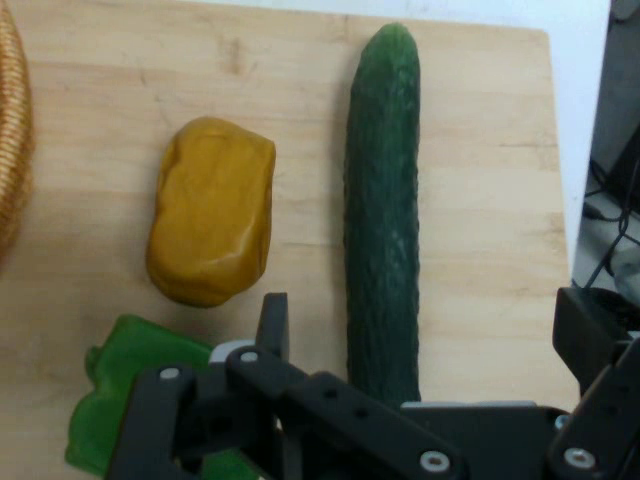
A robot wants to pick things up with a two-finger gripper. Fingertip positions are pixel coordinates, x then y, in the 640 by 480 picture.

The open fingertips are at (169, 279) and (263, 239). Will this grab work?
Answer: No

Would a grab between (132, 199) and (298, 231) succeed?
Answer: Yes

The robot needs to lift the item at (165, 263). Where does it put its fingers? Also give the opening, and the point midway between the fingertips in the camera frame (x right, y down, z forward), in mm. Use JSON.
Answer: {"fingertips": [[139, 210], [290, 226]], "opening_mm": 74, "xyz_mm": [-52, -10, 302]}

